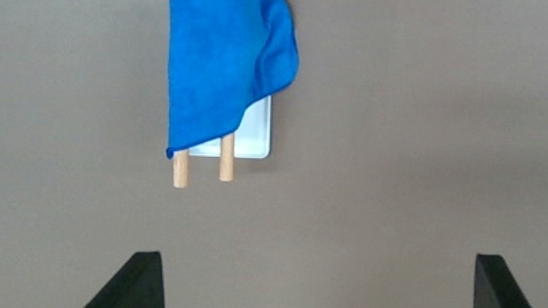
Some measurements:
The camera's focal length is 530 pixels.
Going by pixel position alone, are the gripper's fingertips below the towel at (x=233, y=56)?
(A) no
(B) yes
B
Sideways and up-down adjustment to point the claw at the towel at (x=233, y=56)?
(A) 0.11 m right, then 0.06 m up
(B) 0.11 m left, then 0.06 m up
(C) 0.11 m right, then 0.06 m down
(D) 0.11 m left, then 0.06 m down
B
